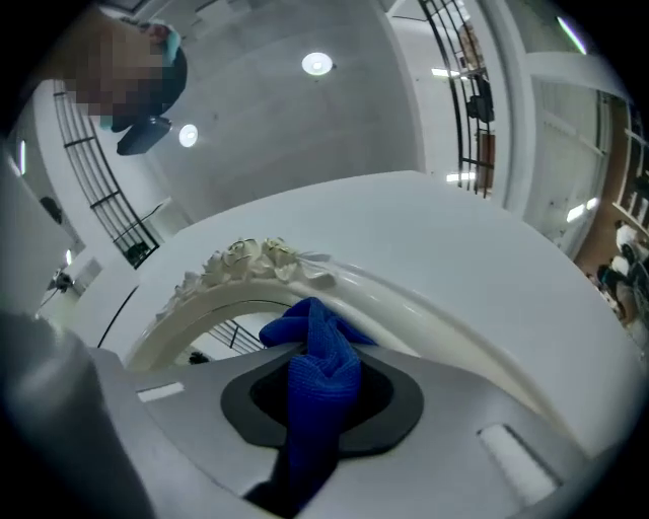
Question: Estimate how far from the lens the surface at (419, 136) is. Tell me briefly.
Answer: The depth is 246.8 cm.

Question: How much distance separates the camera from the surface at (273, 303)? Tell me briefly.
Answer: Somewhere near 17.1 cm.

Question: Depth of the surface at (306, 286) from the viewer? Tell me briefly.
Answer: Maybe 12.9 cm.

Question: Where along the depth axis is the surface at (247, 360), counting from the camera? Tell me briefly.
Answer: Maybe 6.6 cm.

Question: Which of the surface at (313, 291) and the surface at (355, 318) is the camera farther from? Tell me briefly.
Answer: The surface at (313, 291) is further.

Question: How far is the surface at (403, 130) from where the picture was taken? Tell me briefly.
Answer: Depth: 246.4 cm.

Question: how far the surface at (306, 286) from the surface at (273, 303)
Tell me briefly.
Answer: About 6.7 cm, straight-line.

